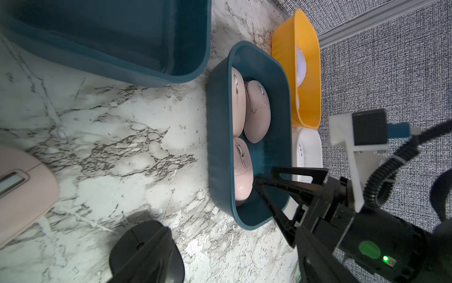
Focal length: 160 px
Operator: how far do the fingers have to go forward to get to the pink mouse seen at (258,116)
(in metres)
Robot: For the fingertips to be even with the pink mouse seen at (258,116), the arm must advance 0.199 m.
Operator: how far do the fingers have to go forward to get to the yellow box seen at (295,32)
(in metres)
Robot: For the fingertips to be even with the yellow box seen at (295,32), the arm must advance 0.308 m.
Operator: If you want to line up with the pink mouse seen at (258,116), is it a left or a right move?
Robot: The pink mouse seen at (258,116) lies to the gripper's right.
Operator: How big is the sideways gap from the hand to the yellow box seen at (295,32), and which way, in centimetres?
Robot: To line the gripper up with the yellow box seen at (295,32), it needs to move 12.9 cm to the right.
